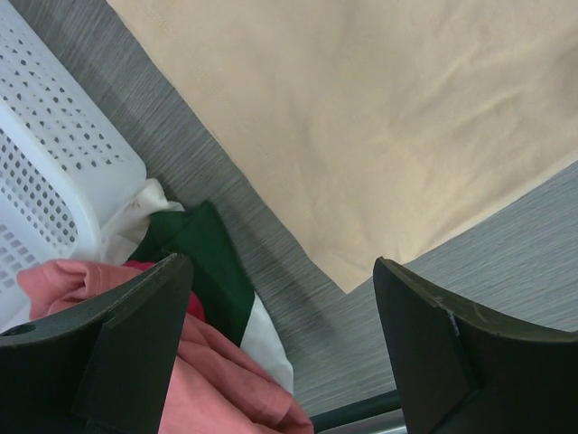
how much further does the gripper need to advance to be level with the tan cloth at pixel [384, 122] Answer: Something like 11.1 centimeters.
is the gripper right of the red cloth at pixel [221, 392]
True or false? Answer: true
Could you work out how far sideways the hand needs to shift to line up with the tan cloth at pixel [384, 122]? Answer: Looks like 6.5 centimeters right.
